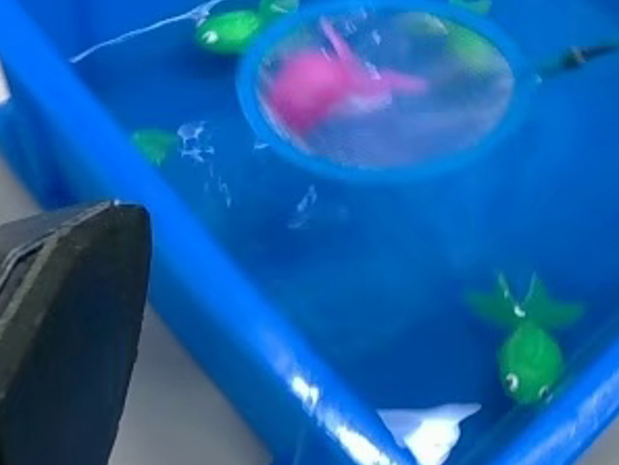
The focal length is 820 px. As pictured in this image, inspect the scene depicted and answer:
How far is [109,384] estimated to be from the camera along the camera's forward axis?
3.37 inches

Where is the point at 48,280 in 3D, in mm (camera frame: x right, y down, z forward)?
(-22, 4, 72)

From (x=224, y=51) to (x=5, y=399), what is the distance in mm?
219

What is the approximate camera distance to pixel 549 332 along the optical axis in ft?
0.744

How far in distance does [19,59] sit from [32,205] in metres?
0.073

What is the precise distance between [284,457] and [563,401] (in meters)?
0.075

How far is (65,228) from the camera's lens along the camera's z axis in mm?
80

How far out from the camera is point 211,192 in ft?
0.806

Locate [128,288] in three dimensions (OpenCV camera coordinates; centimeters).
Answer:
(-2.0, 0.6, 9.4)

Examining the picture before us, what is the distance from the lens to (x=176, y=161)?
0.251 metres

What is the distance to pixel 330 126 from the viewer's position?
0.231 metres

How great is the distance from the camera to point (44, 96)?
183mm

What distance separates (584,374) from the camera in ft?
0.537

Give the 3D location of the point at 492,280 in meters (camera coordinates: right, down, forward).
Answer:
(0.053, 0.014, 0.235)

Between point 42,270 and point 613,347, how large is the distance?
13.0 centimetres

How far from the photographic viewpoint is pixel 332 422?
5.90 inches
